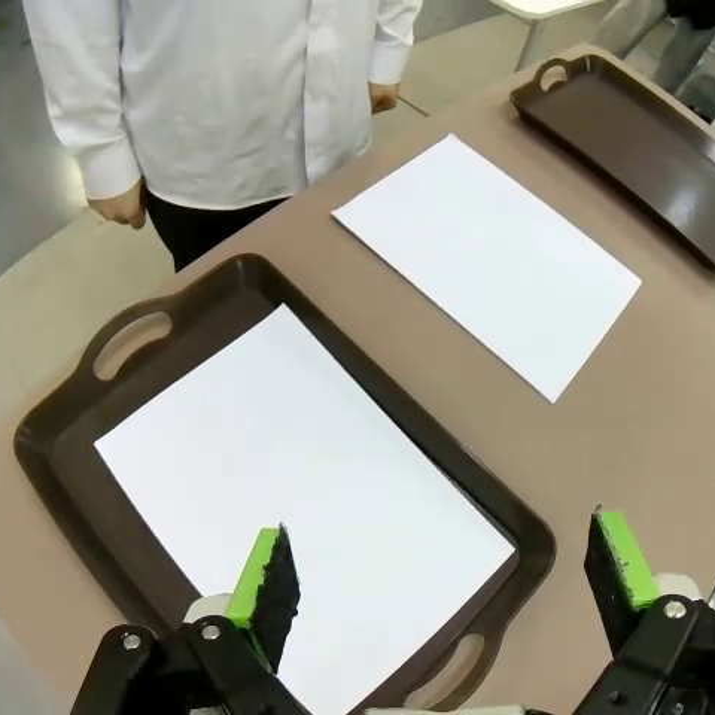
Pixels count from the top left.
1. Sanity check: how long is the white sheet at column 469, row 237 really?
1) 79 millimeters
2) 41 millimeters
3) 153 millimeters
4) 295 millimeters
4)
